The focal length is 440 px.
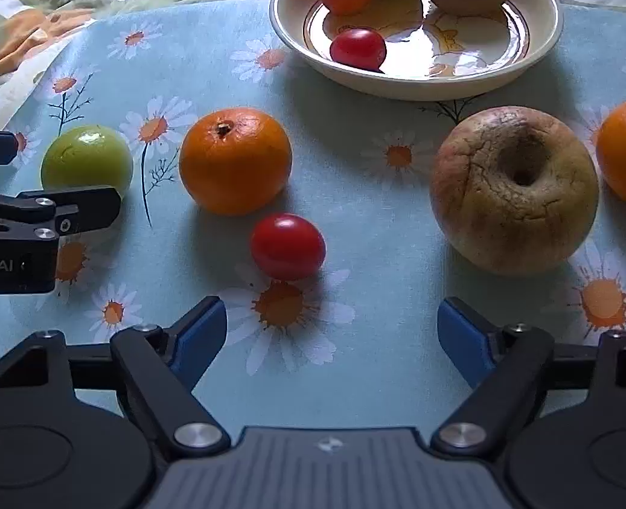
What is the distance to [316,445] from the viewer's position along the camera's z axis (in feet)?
0.20

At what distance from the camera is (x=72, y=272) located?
232 millimetres

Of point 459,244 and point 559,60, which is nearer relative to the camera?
point 459,244

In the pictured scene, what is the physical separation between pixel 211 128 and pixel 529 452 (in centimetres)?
19.3

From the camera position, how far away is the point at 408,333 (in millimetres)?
191

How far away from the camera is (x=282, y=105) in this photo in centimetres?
26.7

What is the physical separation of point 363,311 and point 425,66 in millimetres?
159

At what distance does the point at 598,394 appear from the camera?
0.208 ft

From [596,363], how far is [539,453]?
0.03m

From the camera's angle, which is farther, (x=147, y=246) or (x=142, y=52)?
(x=142, y=52)

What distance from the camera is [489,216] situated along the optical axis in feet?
0.51

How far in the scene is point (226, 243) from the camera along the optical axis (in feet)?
0.74

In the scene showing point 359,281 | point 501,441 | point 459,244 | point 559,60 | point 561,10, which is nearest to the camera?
point 501,441

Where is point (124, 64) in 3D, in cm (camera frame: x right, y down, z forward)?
(-15.6, -15.0, 32.1)

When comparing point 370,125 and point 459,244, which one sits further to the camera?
point 370,125

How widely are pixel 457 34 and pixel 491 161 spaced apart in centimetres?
16.2

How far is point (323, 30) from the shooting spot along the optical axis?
0.29 m

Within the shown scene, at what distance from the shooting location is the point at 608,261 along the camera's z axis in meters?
0.19

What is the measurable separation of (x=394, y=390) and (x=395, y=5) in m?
0.26

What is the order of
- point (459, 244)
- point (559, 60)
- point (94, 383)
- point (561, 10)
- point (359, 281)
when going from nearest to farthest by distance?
point (94, 383) < point (459, 244) < point (359, 281) < point (561, 10) < point (559, 60)

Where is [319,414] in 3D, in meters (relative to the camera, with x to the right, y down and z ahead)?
(0.002, 0.067, 0.181)

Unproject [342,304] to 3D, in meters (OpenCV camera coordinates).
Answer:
(0.013, 0.023, 0.202)

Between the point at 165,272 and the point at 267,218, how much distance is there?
0.07m
